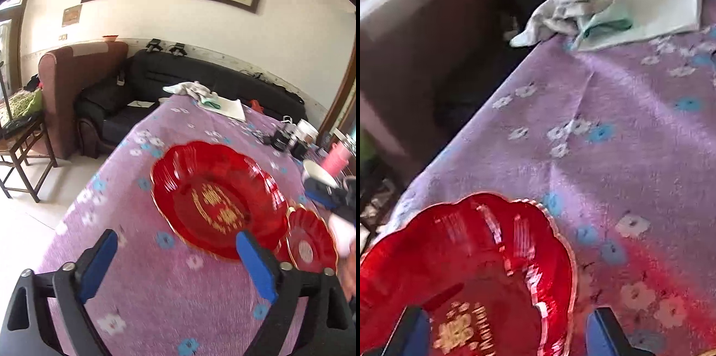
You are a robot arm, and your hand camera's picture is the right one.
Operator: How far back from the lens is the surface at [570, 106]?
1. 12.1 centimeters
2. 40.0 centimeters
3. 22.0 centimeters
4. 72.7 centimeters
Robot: 2. 40.0 centimeters
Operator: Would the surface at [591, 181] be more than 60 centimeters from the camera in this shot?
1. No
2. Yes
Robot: 1. No
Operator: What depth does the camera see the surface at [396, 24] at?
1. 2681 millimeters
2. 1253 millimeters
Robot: 2. 1253 millimeters
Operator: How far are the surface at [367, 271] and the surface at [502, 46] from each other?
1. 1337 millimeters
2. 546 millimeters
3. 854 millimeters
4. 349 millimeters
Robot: 1. 1337 millimeters
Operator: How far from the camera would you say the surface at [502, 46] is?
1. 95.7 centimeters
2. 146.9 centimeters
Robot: 2. 146.9 centimeters
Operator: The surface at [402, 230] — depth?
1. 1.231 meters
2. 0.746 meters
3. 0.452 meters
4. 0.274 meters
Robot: 4. 0.274 meters
